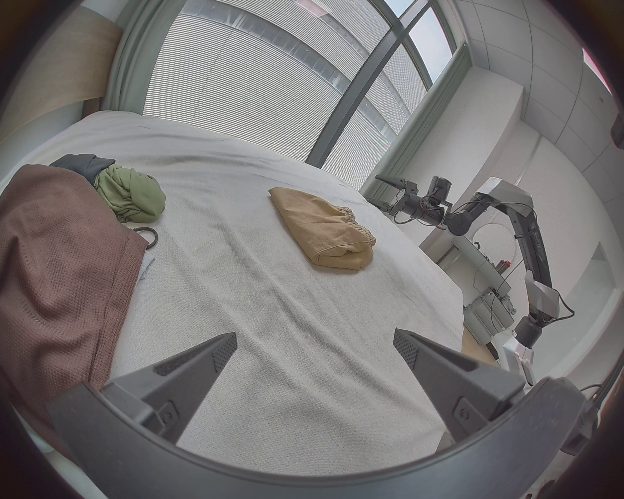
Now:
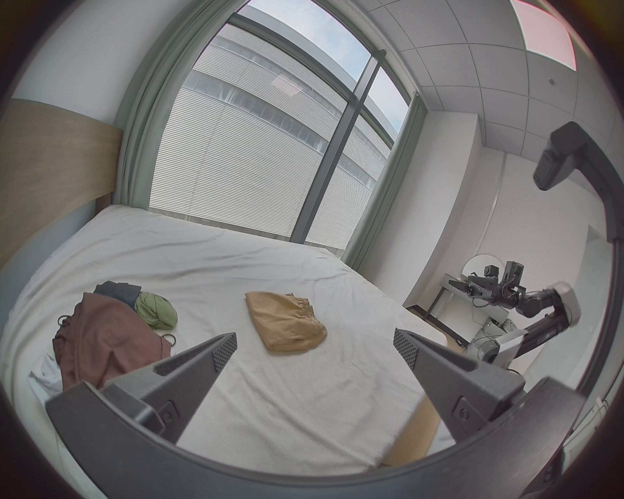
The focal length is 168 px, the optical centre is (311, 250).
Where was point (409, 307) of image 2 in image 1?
hidden
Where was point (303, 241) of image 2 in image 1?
[320, 168]
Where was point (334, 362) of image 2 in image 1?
[388, 290]
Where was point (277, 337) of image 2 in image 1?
[325, 243]
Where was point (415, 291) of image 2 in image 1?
[426, 242]
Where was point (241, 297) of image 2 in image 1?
[263, 194]
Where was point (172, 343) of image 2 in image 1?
[149, 242]
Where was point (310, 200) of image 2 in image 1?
[334, 120]
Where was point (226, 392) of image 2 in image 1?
[254, 336]
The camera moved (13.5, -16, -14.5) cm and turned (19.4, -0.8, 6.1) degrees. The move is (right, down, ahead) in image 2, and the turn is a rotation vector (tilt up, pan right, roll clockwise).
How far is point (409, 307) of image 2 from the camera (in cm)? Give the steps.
Same point in image 1: hidden, so can't triangulate
Depth by eye ≈ 216.4 cm
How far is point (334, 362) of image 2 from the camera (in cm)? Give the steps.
Same point in image 1: (388, 290)
Lens distortion: too large to triangulate
Depth by eye ≈ 47.7 cm
